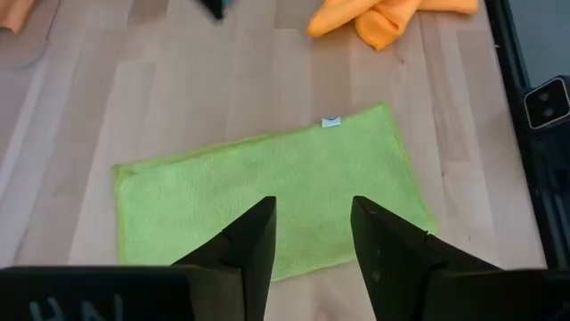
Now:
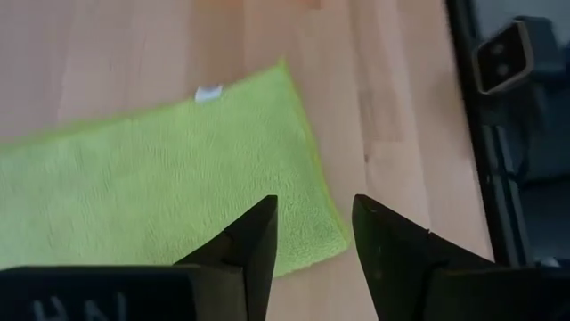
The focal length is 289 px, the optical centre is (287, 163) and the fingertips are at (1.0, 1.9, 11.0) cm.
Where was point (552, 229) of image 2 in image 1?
out of view
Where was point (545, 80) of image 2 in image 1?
out of view
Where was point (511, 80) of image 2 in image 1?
[555, 120]
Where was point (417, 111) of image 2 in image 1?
[479, 139]
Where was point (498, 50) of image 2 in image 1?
[544, 97]
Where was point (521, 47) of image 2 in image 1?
[564, 97]
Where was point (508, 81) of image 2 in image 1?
[553, 120]
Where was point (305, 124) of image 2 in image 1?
[400, 146]
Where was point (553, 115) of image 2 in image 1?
out of view
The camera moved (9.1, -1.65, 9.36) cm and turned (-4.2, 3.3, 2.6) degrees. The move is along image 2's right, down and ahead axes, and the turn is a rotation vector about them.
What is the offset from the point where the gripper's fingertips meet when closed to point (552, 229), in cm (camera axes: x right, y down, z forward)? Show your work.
Same point in image 1: out of view, so can't triangulate
Depth ~ 22.7 cm
Right of the camera ~ 21.1 cm
Down from the camera ~ 5.3 cm
Offset = (right, down, depth) - fingertips = (21.1, 5.3, 22.7) - (1.0, 1.9, 11.0) = (20.1, 3.4, 11.7) cm
Is that point where the fingertips would close? no
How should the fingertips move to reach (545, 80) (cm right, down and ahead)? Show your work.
Same point in image 1: out of view, so can't triangulate
Depth ~ 20.4 cm
Right of the camera ~ 18.4 cm
Down from the camera ~ -5.9 cm
Offset = (right, down, depth) - fingertips = (18.4, -5.9, 20.4) - (1.0, 1.9, 11.0) = (17.4, -7.8, 9.4) cm
Is that point where the fingertips would close? no
